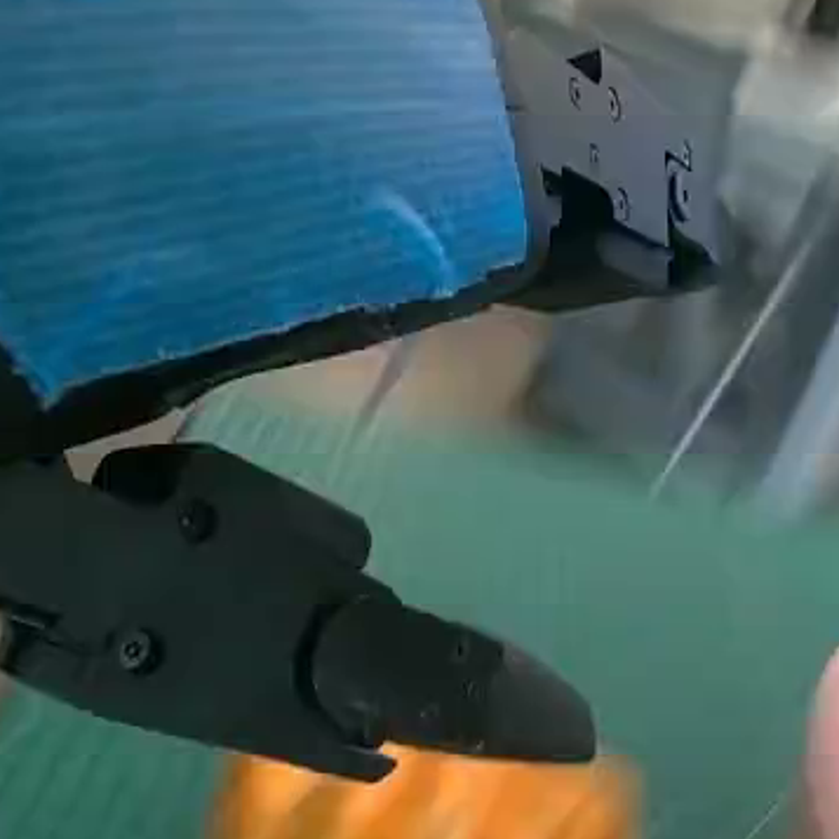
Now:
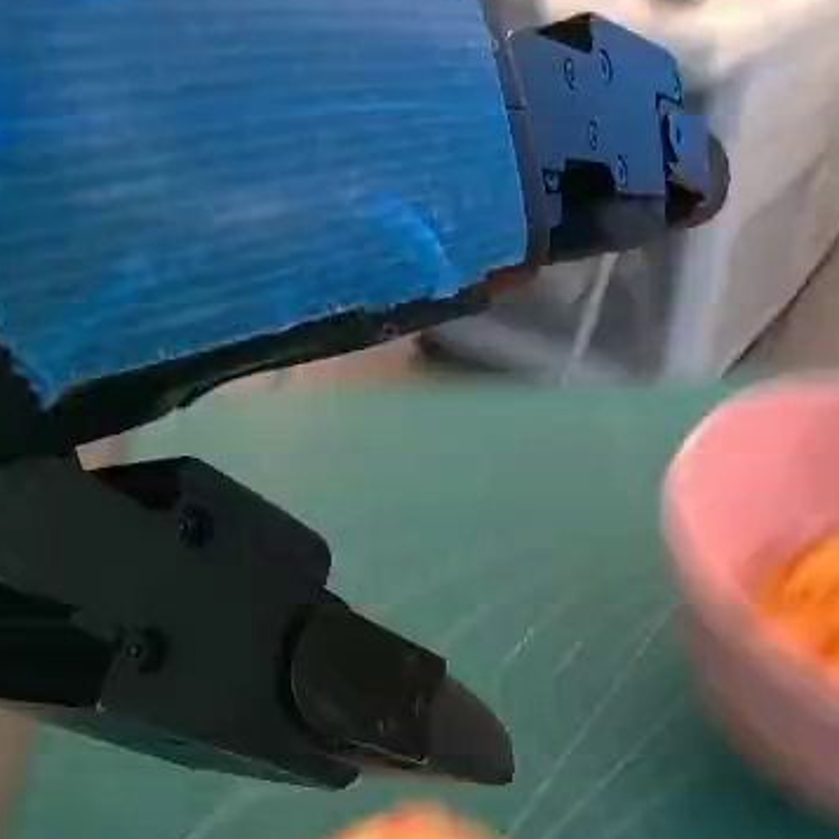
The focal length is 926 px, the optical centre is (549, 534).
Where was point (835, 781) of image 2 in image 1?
out of view
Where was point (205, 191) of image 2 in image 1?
on the gripper
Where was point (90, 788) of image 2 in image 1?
out of view
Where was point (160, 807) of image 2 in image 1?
out of view
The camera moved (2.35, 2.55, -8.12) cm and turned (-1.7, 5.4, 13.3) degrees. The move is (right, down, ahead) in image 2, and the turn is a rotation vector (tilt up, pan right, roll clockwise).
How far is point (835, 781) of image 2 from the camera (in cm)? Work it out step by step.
Same point in image 1: out of view, so can't triangulate
Depth ≈ 28.4 cm
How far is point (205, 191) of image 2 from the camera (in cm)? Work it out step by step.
Same point in image 1: it moves with the camera, so can't triangulate
Depth ≈ 5.8 cm
